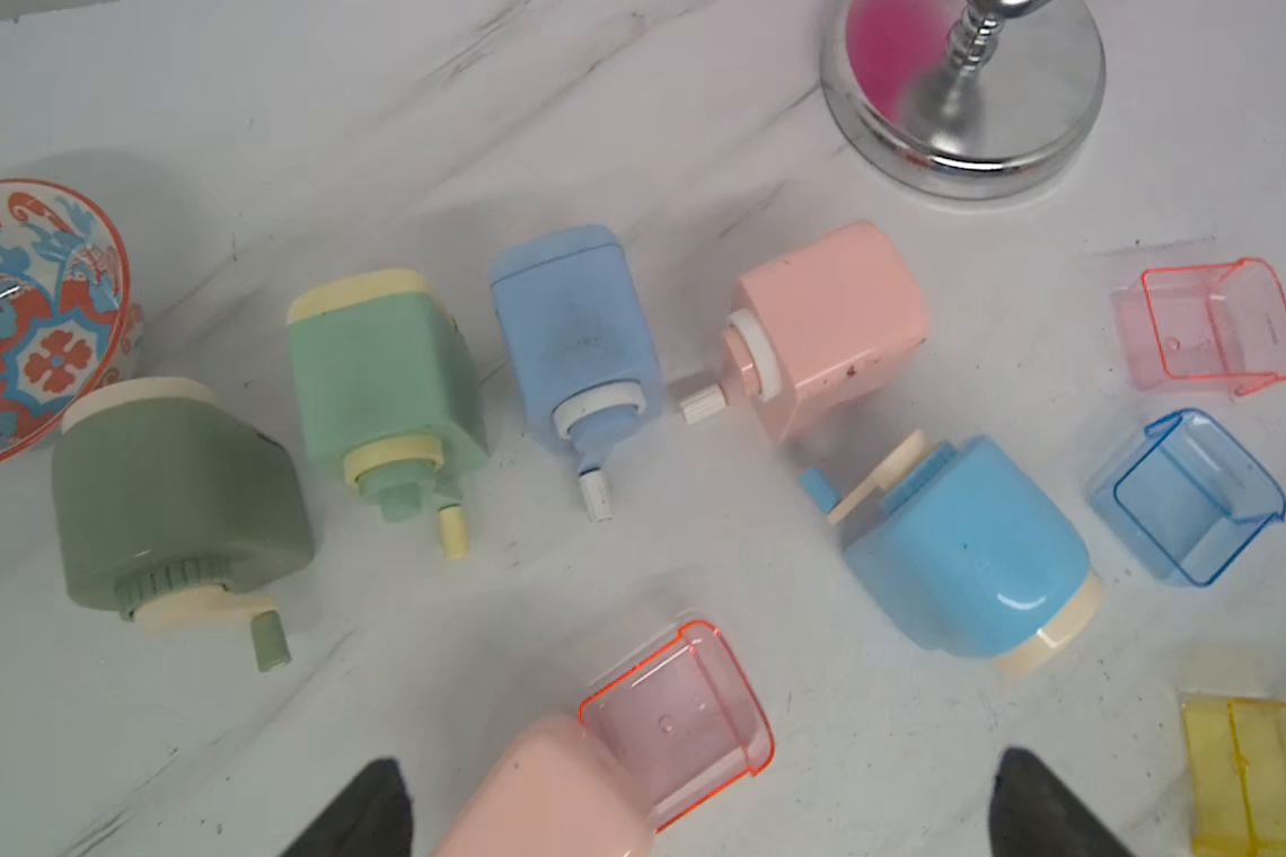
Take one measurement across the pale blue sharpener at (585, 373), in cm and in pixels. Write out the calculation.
Physical size: about 5.1 cm
Opposite edges: (520, 393), (656, 353)
Size in pixels = sqrt((656 - 520)^2 + (393 - 353)^2) = 142 px
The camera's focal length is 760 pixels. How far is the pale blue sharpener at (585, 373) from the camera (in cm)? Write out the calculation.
Depth = focal length * physical size / size in pixels = 760 * 5.1 / 142 = 27.3 cm
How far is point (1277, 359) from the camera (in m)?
0.363
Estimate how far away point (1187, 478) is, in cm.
34.4
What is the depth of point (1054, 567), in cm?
25.0
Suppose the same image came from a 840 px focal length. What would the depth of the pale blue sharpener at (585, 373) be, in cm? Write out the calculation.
Depth = focal length * physical size / size in pixels = 840 * 5.1 / 142 = 30.2 cm
